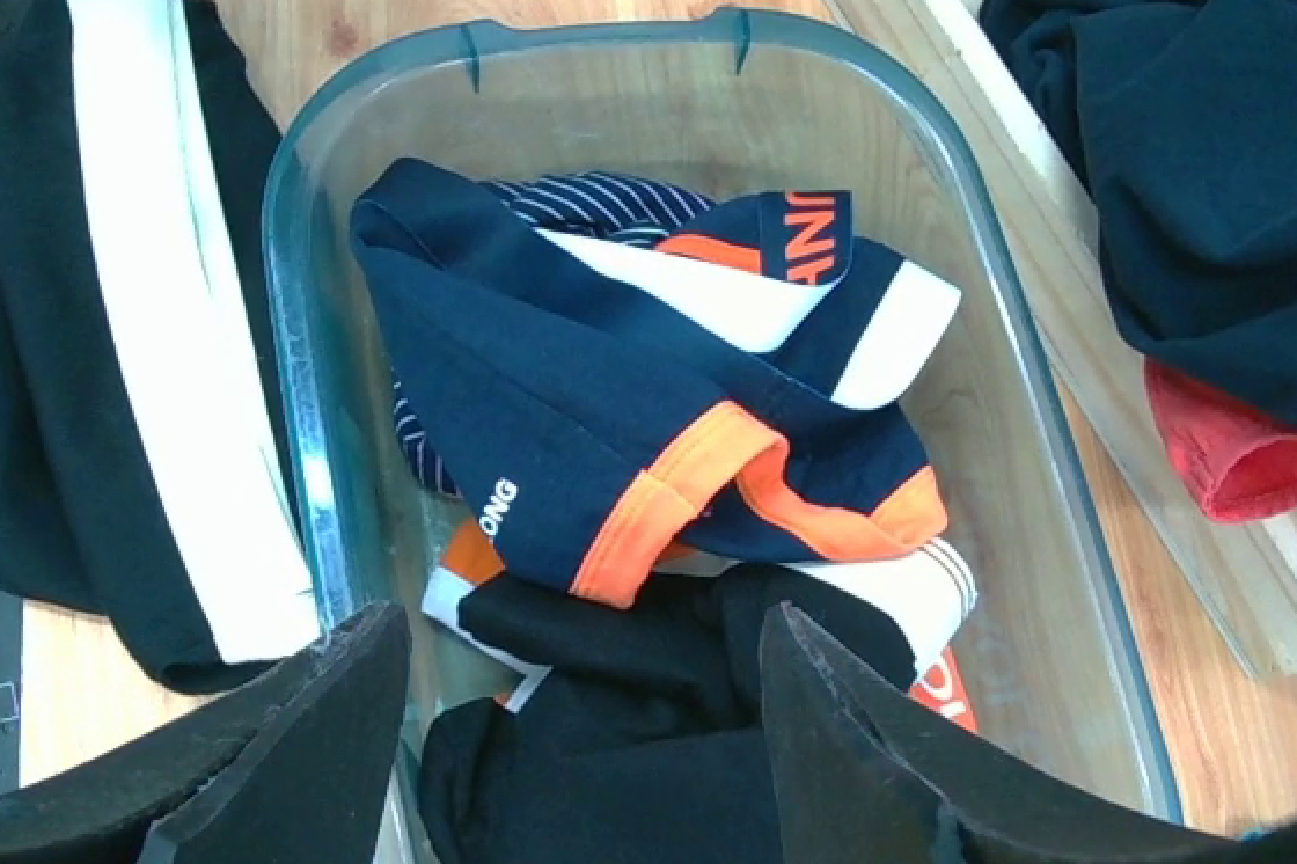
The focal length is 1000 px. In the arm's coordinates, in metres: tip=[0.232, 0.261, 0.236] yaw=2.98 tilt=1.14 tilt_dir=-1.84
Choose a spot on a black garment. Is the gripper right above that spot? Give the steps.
Black garment: at (594, 795)
Spot straight below the gripper: (481, 702)
Error right in the picture ≈ 0.028 m
Error up in the picture ≈ -0.026 m
Picture right, in the arm's axes = (cos(yaw), sin(yaw)) = (cos(2.98), sin(2.98)) = (-0.987, 0.161)
Picture up, in the arm's axes = (-sin(yaw), cos(yaw)) = (-0.161, -0.987)
Move = error right × picture right + error up × picture up = 0.028 × (-0.987, 0.161) + (-0.026) × (-0.161, -0.987) = (-0.023, 0.030) m
Goal = tip + move = (0.232, 0.261) + (-0.023, 0.030) = (0.209, 0.291) m
Distance to move = √((-0.023)² + 0.030²) = 0.038 m
Lined up (within 0.02 m)? 0.038 ≥ 0.02, so no
